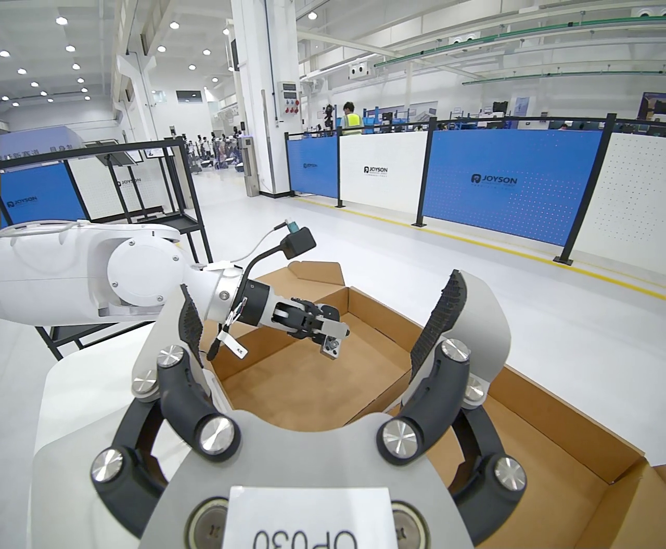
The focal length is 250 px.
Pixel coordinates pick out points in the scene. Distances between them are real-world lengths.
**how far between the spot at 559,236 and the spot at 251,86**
3.98 m

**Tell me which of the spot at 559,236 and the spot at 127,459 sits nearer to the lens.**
The spot at 127,459

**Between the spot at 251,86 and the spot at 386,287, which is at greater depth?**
The spot at 251,86

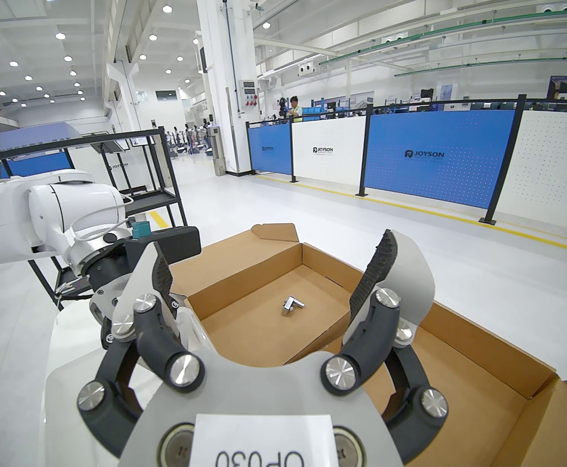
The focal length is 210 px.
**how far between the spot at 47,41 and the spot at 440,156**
6.58 m

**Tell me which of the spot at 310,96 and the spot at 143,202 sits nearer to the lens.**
The spot at 143,202

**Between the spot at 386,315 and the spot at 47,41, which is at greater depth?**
The spot at 47,41

